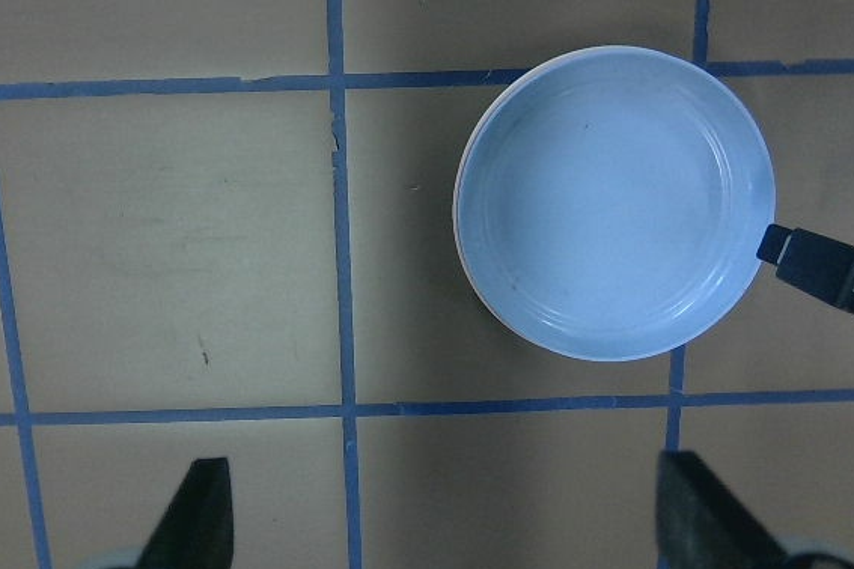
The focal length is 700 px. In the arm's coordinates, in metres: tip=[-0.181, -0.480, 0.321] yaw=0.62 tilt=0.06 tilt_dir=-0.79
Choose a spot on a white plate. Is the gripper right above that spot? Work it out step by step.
White plate: at (616, 190)
Spot straight below the gripper: (401, 221)
Error right in the image ≈ 0.149 m
Error up in the image ≈ 0.020 m
Image right, in the arm's axes = (cos(yaw), sin(yaw)) = (cos(0.62), sin(0.62)) = (0.814, 0.581)
Image up, in the arm's axes = (-sin(yaw), cos(yaw)) = (-0.581, 0.814)
Move = error right × image right + error up × image up = 0.149 × (0.814, 0.581) + 0.020 × (-0.581, 0.814) = (0.110, 0.103) m
Target = tip + move = (-0.181, -0.480) + (0.110, 0.103) = (-0.071, -0.377) m
Length of the move = √(0.110² + 0.103²) = 0.151 m
Lined up (within 0.02 m)? 0.151 ≥ 0.02, so no
